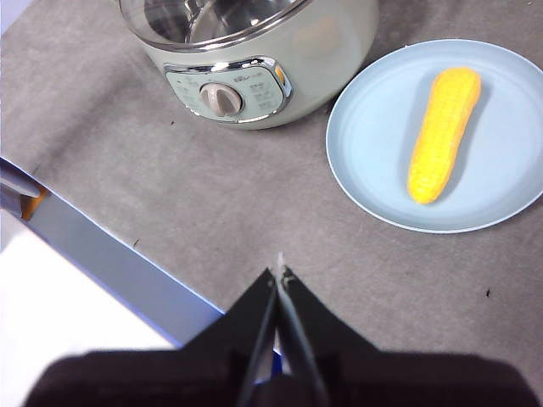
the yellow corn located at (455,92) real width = 1.3 in.
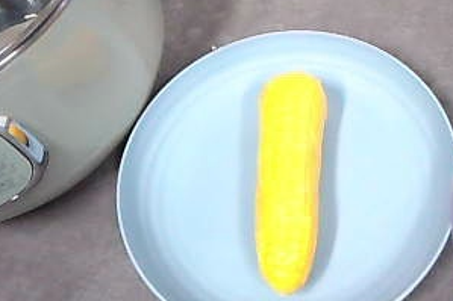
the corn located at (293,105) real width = 1.3 in.
